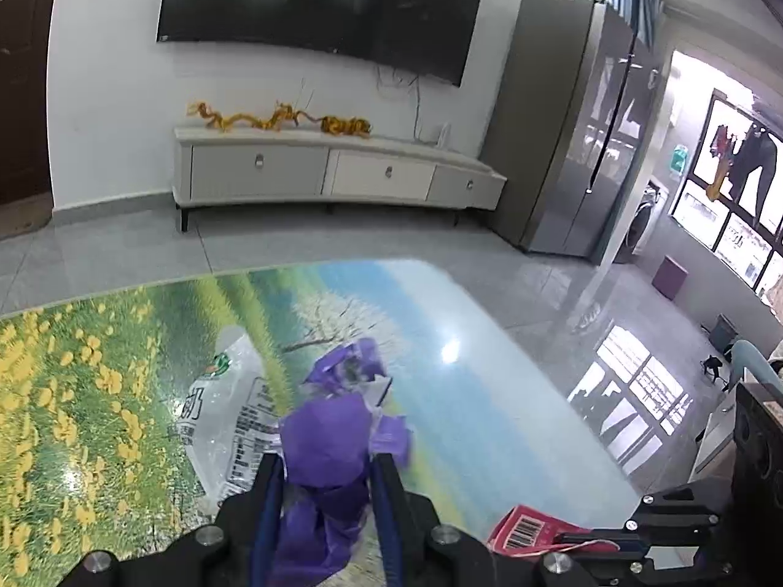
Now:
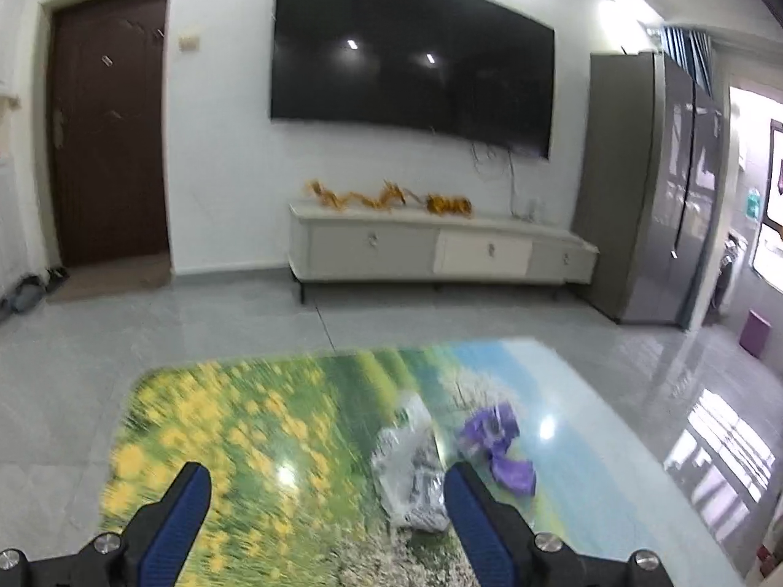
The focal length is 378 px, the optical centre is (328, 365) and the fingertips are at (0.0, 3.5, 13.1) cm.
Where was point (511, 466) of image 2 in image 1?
[381, 425]
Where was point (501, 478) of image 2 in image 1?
[371, 442]
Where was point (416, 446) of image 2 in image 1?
[240, 403]
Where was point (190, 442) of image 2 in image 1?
[0, 410]
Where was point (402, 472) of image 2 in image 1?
[219, 437]
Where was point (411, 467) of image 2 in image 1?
[234, 431]
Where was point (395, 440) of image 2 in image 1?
[208, 396]
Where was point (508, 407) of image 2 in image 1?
[372, 343]
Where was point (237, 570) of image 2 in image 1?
[41, 571]
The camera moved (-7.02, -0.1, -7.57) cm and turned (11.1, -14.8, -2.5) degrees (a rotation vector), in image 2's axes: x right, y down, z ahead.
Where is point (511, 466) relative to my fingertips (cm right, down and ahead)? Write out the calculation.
In image 1: (381, 425)
Lens distortion: too large to triangulate
Depth ≈ 29.5 cm
Right of the camera ≈ 16.0 cm
Down from the camera ≈ 8.9 cm
From the fingertips = (right, down, depth) - fingertips = (16.0, 8.9, 29.5) - (0.0, 3.5, 13.1) = (16.0, 5.4, 16.4) cm
Between the fingers? no
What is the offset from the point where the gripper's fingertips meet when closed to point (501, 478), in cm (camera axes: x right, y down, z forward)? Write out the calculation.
In image 1: (371, 442)
Lens distortion: too large to triangulate
Depth ≈ 28.6 cm
Right of the camera ≈ 14.7 cm
Down from the camera ≈ 9.5 cm
From the fingertips = (right, down, depth) - fingertips = (14.7, 9.5, 28.6) - (0.0, 3.5, 13.1) = (14.7, 6.0, 15.5) cm
Between the fingers? no
